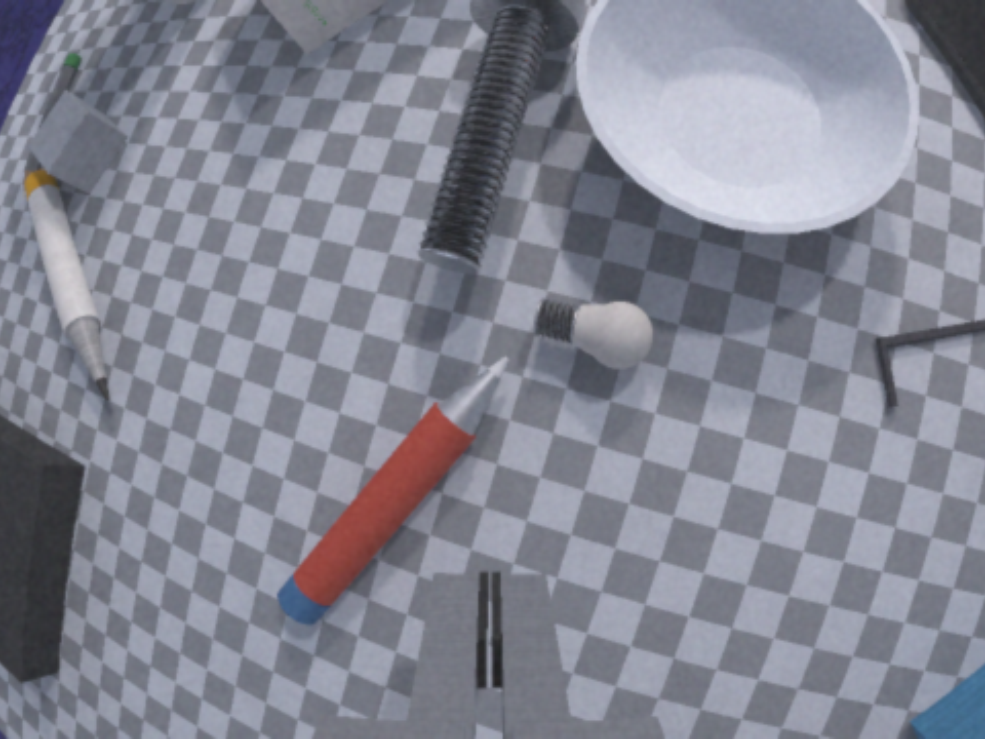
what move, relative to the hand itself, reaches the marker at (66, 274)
left by 0.184 meters, up by 0.077 meters, forward by 0.106 meters
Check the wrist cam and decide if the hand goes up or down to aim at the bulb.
up
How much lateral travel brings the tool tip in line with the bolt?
right by 0.001 meters
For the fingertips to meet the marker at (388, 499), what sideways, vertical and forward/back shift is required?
left by 0.030 meters, up by 0.005 meters, forward by 0.047 meters
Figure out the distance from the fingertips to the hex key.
approximately 0.153 meters
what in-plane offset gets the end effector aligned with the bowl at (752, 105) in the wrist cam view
right by 0.087 meters, up by 0.129 meters
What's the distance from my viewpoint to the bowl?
approximately 0.187 meters
